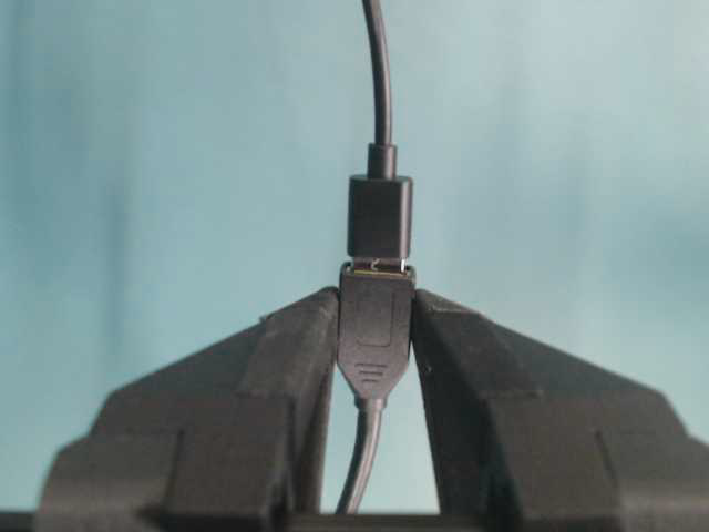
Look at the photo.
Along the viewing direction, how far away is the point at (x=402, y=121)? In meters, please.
About 0.247 m

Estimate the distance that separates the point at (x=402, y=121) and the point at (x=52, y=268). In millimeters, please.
About 125 mm

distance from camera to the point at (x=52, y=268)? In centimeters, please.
About 20.9 cm

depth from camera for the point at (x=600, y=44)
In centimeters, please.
About 27.9 cm

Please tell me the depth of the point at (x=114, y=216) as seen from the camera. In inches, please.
About 8.5 in

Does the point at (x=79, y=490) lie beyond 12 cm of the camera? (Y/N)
N

